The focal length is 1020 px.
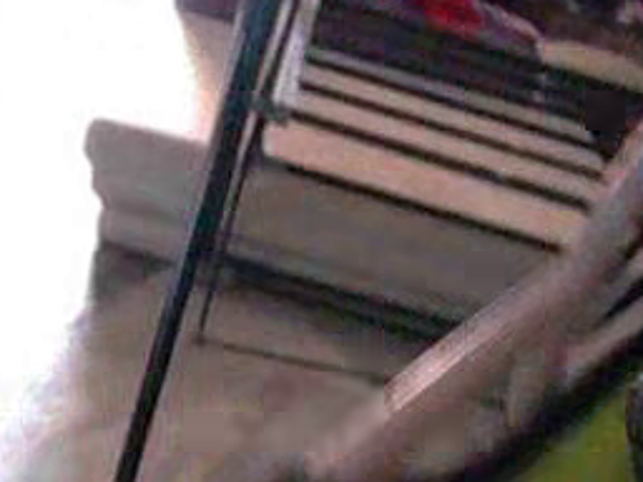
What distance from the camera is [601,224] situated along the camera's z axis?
0.22 m

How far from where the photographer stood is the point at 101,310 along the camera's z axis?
1.39 metres

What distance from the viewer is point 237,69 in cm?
74.9

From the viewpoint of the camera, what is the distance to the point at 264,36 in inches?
29.14
